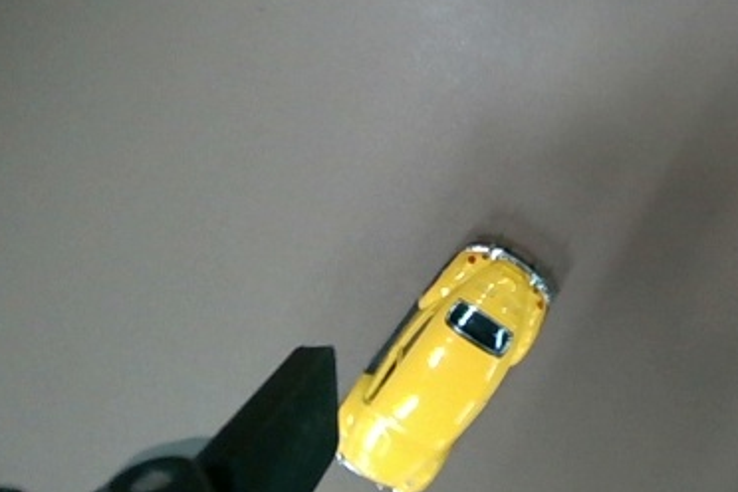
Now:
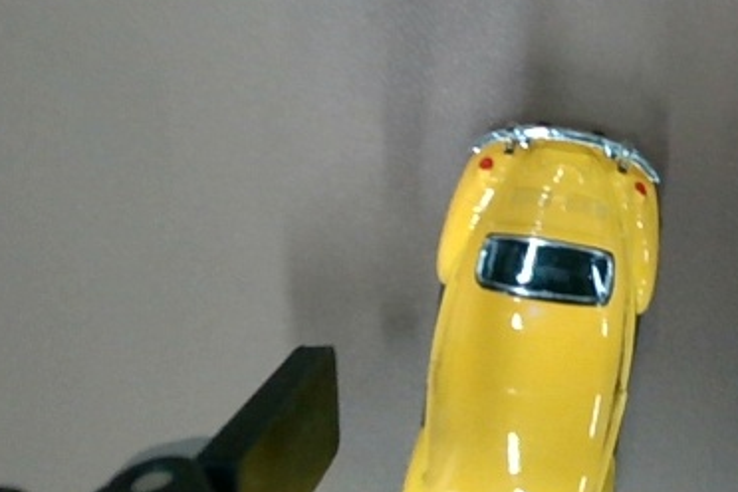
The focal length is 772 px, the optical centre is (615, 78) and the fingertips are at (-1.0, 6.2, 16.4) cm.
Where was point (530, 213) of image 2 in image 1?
[480, 294]
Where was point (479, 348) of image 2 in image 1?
[433, 350]
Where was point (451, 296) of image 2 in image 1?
[425, 319]
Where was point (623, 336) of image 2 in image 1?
[498, 375]
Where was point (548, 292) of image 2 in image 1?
[477, 338]
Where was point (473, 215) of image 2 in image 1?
[453, 281]
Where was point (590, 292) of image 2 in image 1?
[493, 347]
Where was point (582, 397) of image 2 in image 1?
[471, 395]
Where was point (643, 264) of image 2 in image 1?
[524, 343]
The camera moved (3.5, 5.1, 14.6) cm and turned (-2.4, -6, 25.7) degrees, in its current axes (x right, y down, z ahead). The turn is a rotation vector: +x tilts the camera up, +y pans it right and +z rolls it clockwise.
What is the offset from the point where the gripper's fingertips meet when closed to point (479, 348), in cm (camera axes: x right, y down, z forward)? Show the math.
Match in image 1: (433, 350)
Lens distortion: small
Corrected for the turn = (433, 350) rotated by (2.4, 6, -25.7) degrees = (640, 345)
Shift in x = 640 - 479 = 161 px
Pixels from centre = 640 - 615 = 25 px
Depth = (focal length * move right - pixels from centre * move ahead) / shift = (772 * 3.5 - 25 * 14.6) / 161 = (2702 - 365) / 161 = 2337 / 161 = 14.5 cm
Right of the camera = (x - centre x) * depth / focal length = (479 - 615) * 14.5 / 772 = -2.6 cm
Down from the camera = (y - centre y) * depth / focal length = (348 - 78) * 14.5 / 772 = 5.1 cm
Offset = (right, down, depth) - fingertips = (-2.6, 5.1, 14.5) - (-1.0, 6.2, 16.4) = (-1.6, -1.1, -1.9) cm
If I closed now, would that point be between the fingertips? maybe
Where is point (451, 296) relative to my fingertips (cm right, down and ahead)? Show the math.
Match in image 1: (425, 319)
Lens distortion: small
Corrected for the turn = (425, 319) rotated by (2.4, 6, -25.7) degrees = (620, 321)
Shift in x = 620 - 451 = 169 px
Pixels from centre = 620 - 615 = 5 px
Depth = (focal length * move right - pixels from centre * move ahead) / shift = (772 * 3.5 - 5 * 14.6) / 169 = (2702 - 73) / 169 = 2629 / 169 = 15.6 cm
Right of the camera = (x - centre x) * depth / focal length = (451 - 615) * 15.6 / 772 = -3.3 cm
Down from the camera = (y - centre y) * depth / focal length = (296 - 78) * 15.6 / 772 = 4.4 cm
Offset = (right, down, depth) - fingertips = (-3.3, 4.4, 15.6) - (-1.0, 6.2, 16.4) = (-2.3, -1.8, -0.8) cm
If I closed now, would that point be between the fingertips? no
